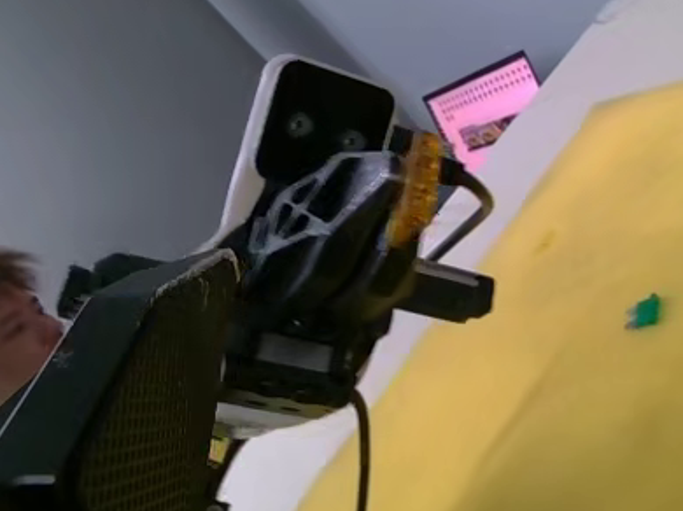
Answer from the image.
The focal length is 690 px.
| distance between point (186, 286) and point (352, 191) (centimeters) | 5.6 |
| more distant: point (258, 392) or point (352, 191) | point (258, 392) |
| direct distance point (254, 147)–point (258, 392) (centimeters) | 7.7 |
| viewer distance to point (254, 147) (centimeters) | 21.7 |
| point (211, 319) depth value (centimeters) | 9.5 |
